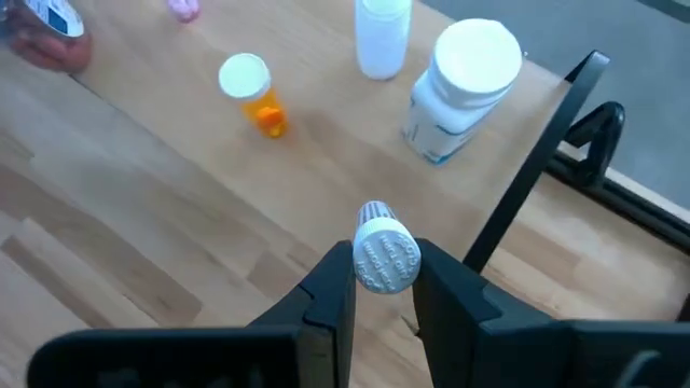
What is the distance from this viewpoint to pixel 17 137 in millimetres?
411

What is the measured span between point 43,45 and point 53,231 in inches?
9.47

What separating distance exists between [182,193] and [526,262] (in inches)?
14.83

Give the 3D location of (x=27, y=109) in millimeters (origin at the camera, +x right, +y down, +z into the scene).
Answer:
(-392, -104, 419)

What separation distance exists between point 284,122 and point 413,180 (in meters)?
0.095

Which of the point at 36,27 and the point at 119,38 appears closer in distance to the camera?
the point at 36,27

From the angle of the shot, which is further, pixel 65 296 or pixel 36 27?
pixel 65 296

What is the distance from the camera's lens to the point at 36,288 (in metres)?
0.368

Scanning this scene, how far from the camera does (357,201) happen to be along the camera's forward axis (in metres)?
0.230

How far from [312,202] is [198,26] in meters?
0.163

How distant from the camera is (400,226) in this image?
9.9 centimetres

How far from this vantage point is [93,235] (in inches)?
14.95

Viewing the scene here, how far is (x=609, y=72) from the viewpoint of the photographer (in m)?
1.331

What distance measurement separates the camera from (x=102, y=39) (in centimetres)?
26.3

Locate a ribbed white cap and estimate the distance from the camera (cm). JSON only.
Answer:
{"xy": [385, 255], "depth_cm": 9.5}

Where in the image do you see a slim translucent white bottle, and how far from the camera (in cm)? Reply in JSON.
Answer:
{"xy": [383, 38], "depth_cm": 20.6}

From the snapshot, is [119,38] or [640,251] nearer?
[119,38]

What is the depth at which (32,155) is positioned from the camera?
1.327 ft

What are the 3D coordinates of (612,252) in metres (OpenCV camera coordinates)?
(0.271, 0.059, 0.360)

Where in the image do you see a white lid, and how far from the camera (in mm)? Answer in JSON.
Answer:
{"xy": [464, 86], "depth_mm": 155}
